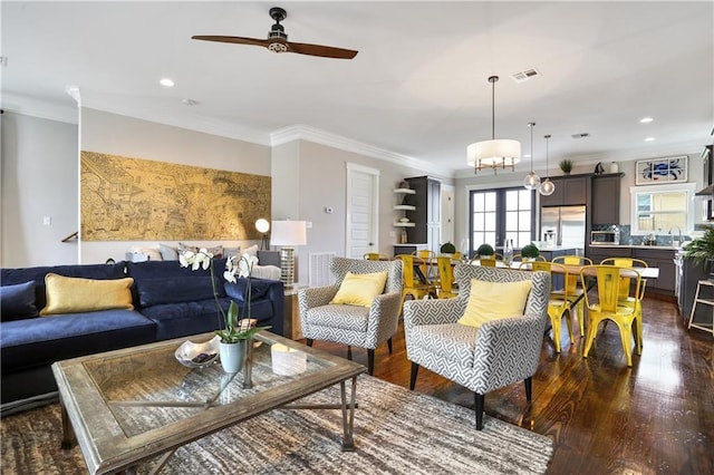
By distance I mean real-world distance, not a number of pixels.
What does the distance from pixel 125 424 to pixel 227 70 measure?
3341 mm

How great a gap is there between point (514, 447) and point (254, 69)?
147 inches

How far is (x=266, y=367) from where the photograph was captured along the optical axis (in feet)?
6.05

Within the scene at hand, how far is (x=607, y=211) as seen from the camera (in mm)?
6906

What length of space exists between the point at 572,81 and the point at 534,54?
2.92 ft

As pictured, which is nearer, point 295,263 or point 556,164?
point 295,263

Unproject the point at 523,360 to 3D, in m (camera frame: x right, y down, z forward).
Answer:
(1.03, 0.76, 2.18)

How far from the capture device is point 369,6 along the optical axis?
250 centimetres

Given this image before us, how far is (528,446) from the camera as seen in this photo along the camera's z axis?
1816 millimetres

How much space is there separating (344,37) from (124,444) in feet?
9.89

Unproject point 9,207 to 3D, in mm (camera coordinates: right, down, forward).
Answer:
(-4404, -375, 4457)

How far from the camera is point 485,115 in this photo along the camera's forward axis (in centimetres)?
482

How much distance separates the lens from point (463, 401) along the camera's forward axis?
2.33m

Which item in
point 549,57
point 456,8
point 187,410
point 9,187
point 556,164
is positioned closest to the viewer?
point 187,410

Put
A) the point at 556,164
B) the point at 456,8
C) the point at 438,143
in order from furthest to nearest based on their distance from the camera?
the point at 556,164 → the point at 438,143 → the point at 456,8

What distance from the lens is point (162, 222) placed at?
15.9 feet

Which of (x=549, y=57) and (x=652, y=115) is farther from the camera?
(x=652, y=115)

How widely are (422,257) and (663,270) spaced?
4376 millimetres

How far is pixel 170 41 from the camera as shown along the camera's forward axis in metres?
3.02

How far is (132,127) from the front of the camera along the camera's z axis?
4.61 metres

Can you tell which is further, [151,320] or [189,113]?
[189,113]

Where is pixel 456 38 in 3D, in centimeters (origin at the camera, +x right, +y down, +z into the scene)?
(82, -164, 290)

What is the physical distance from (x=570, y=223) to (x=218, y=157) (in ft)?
22.3
